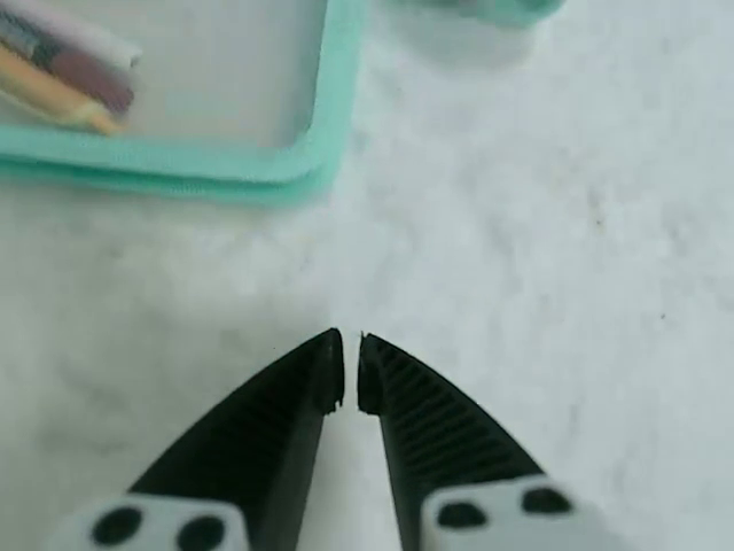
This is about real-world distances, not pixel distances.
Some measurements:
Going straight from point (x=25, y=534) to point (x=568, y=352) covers 18.6 centimetres.
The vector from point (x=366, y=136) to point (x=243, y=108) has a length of 4.9 centimetres.
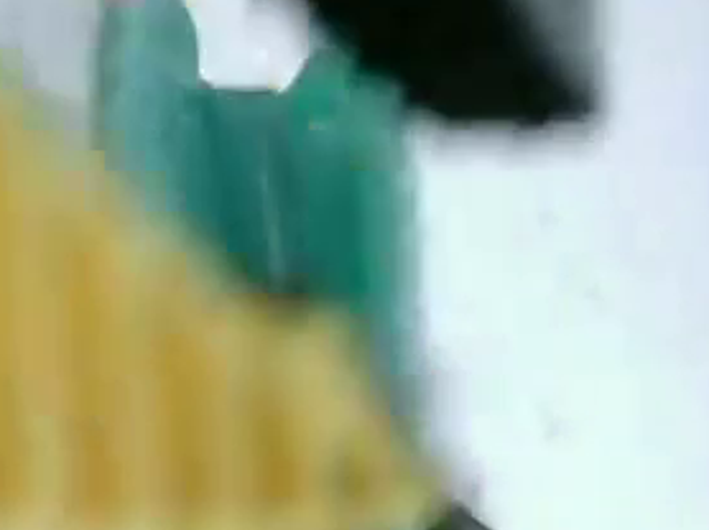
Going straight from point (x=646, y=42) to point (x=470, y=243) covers 10.8 centimetres.
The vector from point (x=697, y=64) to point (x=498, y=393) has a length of 15.0 centimetres.
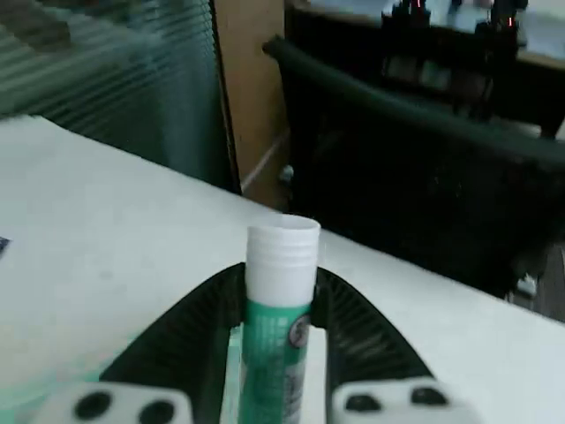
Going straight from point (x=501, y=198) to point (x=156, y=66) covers 90.3 centimetres.
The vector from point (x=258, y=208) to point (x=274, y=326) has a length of 50.3 centimetres.
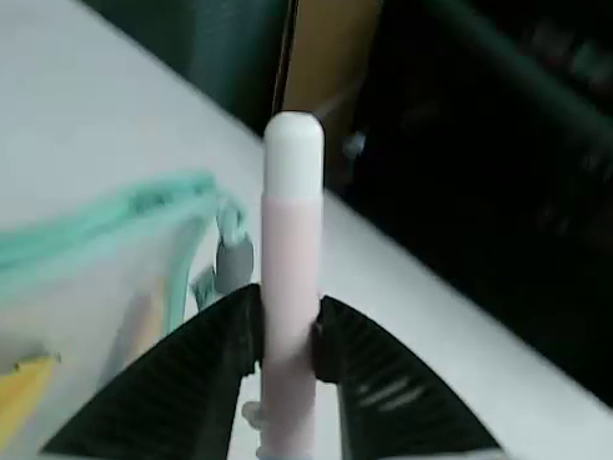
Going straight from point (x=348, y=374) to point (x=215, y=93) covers 127.3 centimetres.
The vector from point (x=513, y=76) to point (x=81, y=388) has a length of 42.3 centimetres.
